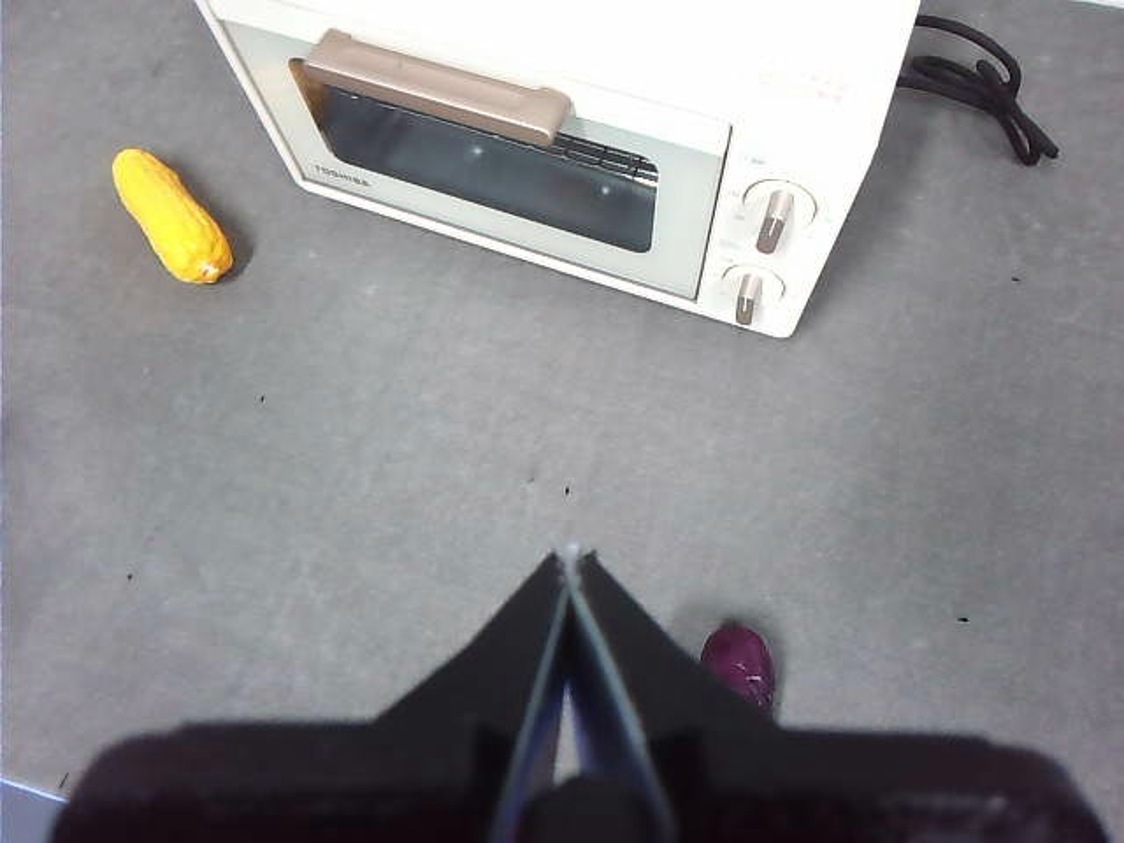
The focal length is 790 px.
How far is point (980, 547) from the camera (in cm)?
48.6
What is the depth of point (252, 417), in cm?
52.7
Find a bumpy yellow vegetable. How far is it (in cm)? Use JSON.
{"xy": [188, 241], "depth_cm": 53.8}
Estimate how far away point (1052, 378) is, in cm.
52.7
